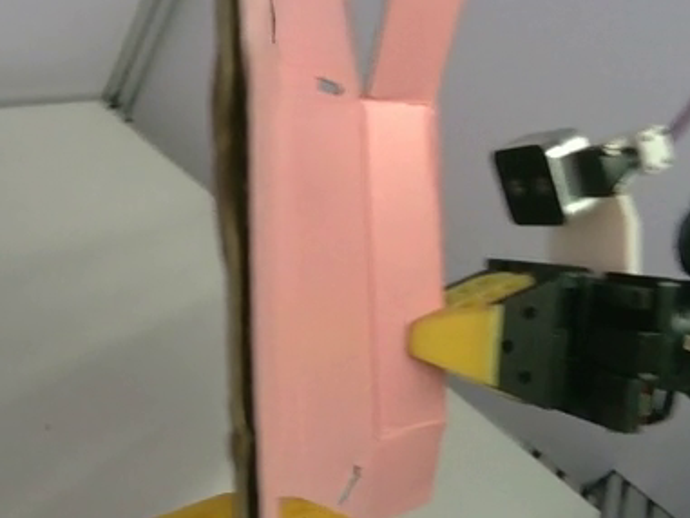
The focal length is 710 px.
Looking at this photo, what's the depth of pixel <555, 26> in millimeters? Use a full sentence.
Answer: The distance between the lens and pixel <555, 26> is 674 mm.
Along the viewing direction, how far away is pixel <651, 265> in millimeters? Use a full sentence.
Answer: Pixel <651, 265> sits 696 mm from the camera.
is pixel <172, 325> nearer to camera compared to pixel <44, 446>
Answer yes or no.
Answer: No
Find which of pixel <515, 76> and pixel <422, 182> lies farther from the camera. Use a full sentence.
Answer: Of pixel <515, 76> and pixel <422, 182>, the one sitting further away is pixel <515, 76>.
